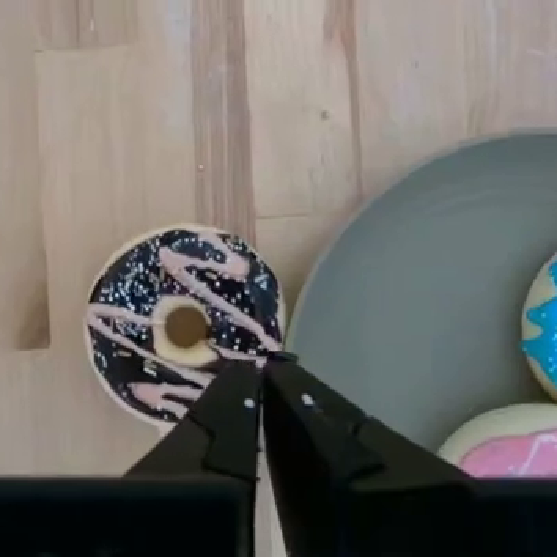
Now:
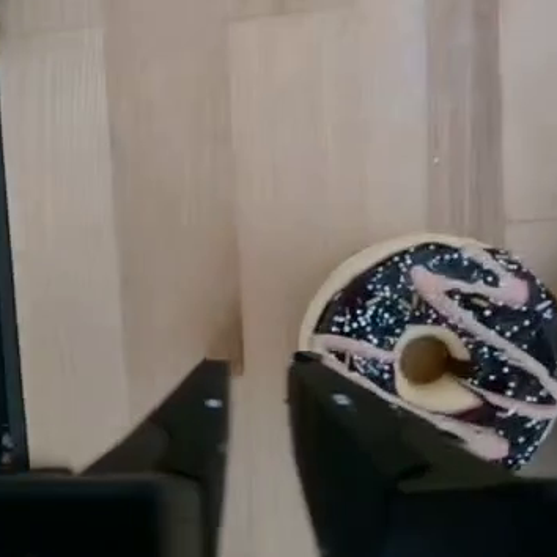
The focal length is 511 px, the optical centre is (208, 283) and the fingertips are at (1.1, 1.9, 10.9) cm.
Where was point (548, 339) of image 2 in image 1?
[264, 304]
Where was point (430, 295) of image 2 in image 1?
[173, 270]
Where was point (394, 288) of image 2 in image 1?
[146, 265]
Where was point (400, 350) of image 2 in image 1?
[162, 317]
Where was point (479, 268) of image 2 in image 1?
[211, 248]
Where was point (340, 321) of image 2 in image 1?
[105, 292]
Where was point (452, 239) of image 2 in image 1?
[197, 227]
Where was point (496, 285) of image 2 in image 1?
[223, 262]
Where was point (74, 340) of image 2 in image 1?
out of view
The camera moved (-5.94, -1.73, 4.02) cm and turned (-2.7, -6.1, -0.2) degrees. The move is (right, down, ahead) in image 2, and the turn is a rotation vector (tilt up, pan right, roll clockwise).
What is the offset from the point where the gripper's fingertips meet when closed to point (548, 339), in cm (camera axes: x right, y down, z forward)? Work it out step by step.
In image 1: (264, 304)
Lens distortion: small
Corrected for the turn = (264, 304) rotated by (2.7, 6.1, 0.2) degrees = (320, 280)
Parallax in x = 320 - 548 = -228 px
Pixels from centre = 320 - 208 = 112 px
Depth = (focal length * move right - pixels from centre * move ahead) / parallax = (511 * (-5.94) - 112 * 4.02) / (-228) = (-3035.34 - 450.24) / (-228) = -3485.58 / (-228) = 15.3 cm
Right of the camera = (x - centre x) * depth / focal length = (548 - 208) * 15.3 / 511 = 10.2 cm
Down from the camera = (y - centre y) * depth / focal length = (339 - 283) * 15.3 / 511 = 1.7 cm
Offset = (right, down, depth) - fingertips = (10.2, 1.7, 15.3) - (1.1, 1.9, 10.9) = (9.1, -0.2, 4.4) cm
Between the fingers? no
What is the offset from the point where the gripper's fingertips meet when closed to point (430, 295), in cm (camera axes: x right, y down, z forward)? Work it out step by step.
In image 1: (173, 270)
Lens distortion: small
Corrected for the turn = (173, 270) rotated by (2.7, 6.1, 0.2) degrees = (228, 246)
Parallax in x = 228 - 430 = -202 px
Pixels from centre = 228 - 208 = 20 px
Depth = (focal length * move right - pixels from centre * move ahead) / parallax = (511 * (-5.94) - 20 * 4.02) / (-202) = (-3035.34 - 80.4) / (-202) = -3115.74 / (-202) = 15.4 cm
Right of the camera = (x - centre x) * depth / focal length = (430 - 208) * 15.4 / 511 = 6.7 cm
Down from the camera = (y - centre y) * depth / focal length = (295 - 283) * 15.4 / 511 = 0.4 cm
Offset = (right, down, depth) - fingertips = (6.7, 0.4, 15.4) - (1.1, 1.9, 10.9) = (5.6, -1.5, 4.5) cm
Between the fingers? no
